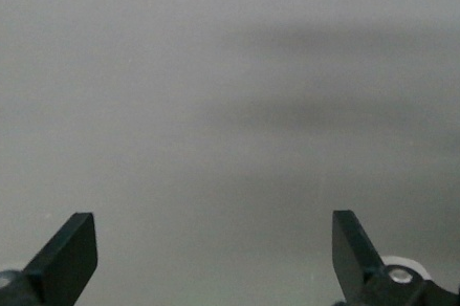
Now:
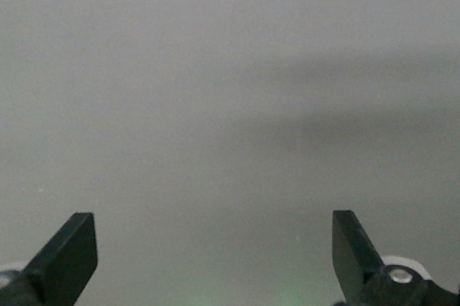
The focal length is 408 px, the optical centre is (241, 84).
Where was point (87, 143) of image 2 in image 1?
[98, 173]
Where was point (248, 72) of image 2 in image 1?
[276, 112]
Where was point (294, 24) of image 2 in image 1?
[330, 65]
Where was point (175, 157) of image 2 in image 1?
[191, 193]
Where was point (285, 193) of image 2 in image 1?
[303, 235]
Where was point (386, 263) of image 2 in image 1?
on the gripper
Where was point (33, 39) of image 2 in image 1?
[45, 63]
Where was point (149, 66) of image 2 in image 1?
[169, 99]
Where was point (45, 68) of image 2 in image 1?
[57, 94]
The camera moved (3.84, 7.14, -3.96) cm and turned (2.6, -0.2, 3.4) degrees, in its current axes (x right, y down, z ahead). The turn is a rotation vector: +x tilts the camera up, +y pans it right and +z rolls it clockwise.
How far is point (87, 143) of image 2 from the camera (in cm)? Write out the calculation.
Match in image 1: (98, 173)
Lens distortion: small
With the camera's turn undone = (98, 173) rotated by (-2.6, 0.2, -3.4) degrees = (104, 201)
Shift in y = 201 − 143 = 58 px
Pixels from centre = 201 − 84 = 117 px
Depth = (focal length × move down − pixels from centre × move ahead) ÷ shift = (408 × 7.14 − 117 × (-3.96)) ÷ 58 = (2913.12 − (-463.32)) ÷ 58 = 3376.44 ÷ 58 = 58.2 cm
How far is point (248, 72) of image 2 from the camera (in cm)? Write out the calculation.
Match in image 1: (276, 112)
Lens distortion: small
With the camera's turn undone = (276, 112) rotated by (-2.6, 0.2, -3.4) degrees = (280, 128)
Shift in y = 128 − 72 = 56 px
Pixels from centre = 128 − 84 = 44 px
Depth = (focal length × move down − pixels from centre × move ahead) ÷ shift = (408 × 7.14 − 44 × (-3.96)) ÷ 56 = (2913.12 − (-174.24)) ÷ 56 = 3087.36 ÷ 56 = 55.1 cm
